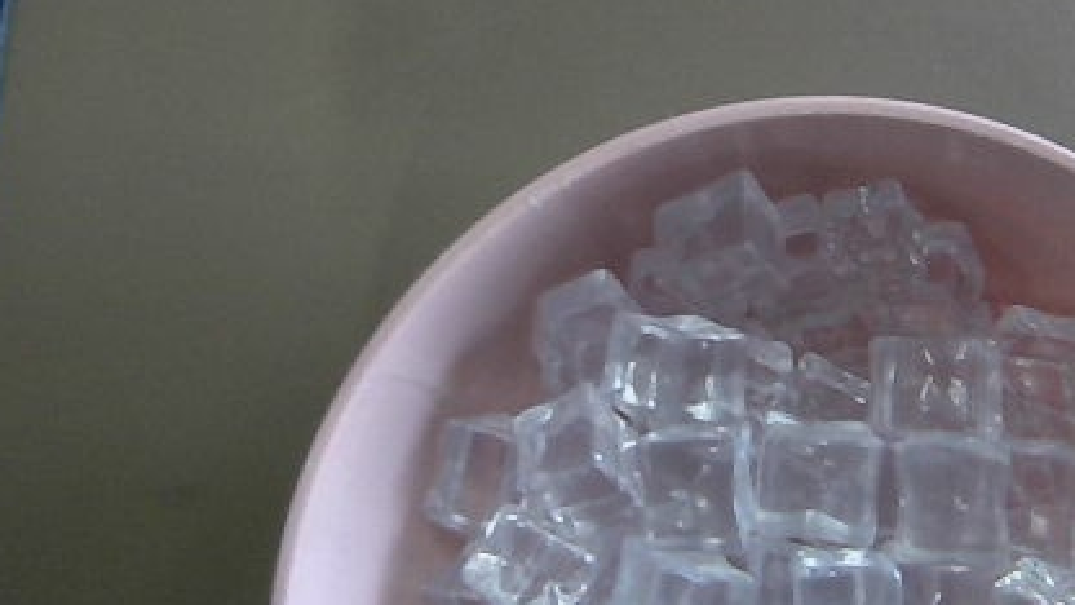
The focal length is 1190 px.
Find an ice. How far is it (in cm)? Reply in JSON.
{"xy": [815, 469], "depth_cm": 25.5}
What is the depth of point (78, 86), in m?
0.321
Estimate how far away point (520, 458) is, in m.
0.257
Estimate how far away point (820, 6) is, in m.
0.318
